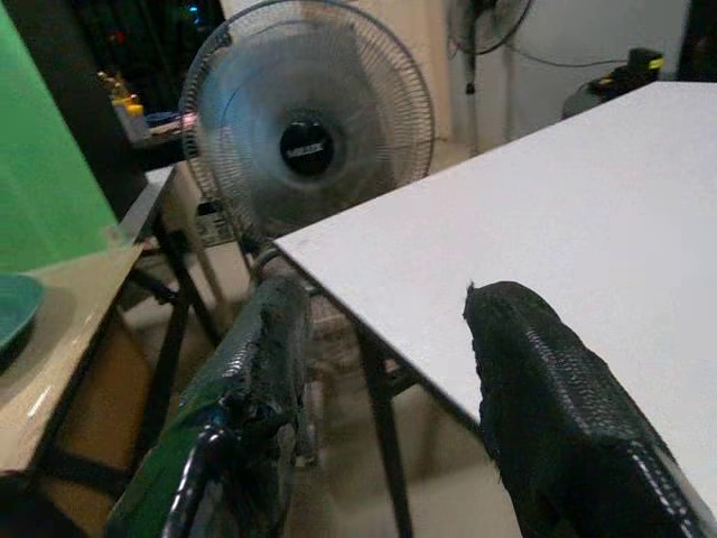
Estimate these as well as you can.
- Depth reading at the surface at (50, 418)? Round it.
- 34 cm
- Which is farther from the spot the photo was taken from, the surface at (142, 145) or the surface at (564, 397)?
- the surface at (142, 145)
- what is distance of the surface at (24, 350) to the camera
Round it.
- 42 cm
